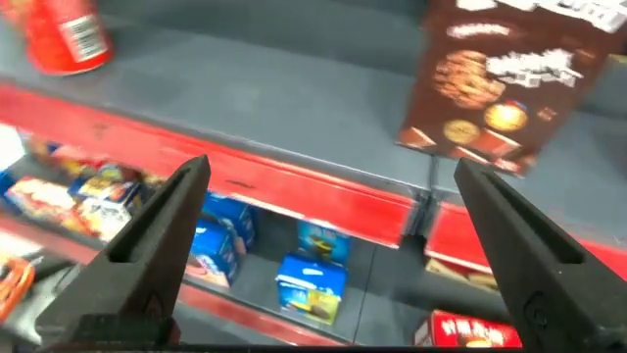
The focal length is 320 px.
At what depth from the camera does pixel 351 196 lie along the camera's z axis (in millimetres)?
229

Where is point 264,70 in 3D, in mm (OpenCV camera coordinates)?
(-47, -104, 314)

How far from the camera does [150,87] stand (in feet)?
0.958

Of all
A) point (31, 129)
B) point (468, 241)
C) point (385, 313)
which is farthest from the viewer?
point (385, 313)

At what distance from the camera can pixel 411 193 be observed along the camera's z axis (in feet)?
0.722

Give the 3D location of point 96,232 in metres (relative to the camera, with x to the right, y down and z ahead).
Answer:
(-0.427, 0.113, 0.630)

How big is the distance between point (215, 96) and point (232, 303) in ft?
1.397

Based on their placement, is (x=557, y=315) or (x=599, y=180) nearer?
(x=557, y=315)

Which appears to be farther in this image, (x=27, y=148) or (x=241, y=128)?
(x=27, y=148)

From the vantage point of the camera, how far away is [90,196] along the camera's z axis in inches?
21.06

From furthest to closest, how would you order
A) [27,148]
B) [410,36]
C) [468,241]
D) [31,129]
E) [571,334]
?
[27,148]
[410,36]
[31,129]
[468,241]
[571,334]

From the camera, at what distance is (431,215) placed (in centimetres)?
22.2

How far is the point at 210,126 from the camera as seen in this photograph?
259 millimetres

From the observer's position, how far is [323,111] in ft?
0.897

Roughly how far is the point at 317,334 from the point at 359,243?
7.57 inches

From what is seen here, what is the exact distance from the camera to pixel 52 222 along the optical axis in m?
0.671

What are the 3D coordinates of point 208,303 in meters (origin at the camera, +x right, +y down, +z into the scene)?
(-0.194, 0.240, 0.598)

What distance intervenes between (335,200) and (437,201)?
0.230 ft

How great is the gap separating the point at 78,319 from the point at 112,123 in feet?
0.820

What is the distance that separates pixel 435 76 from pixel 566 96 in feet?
0.230

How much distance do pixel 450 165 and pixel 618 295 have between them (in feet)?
0.563

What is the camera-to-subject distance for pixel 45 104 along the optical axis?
280mm

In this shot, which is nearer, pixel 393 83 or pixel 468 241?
pixel 468 241
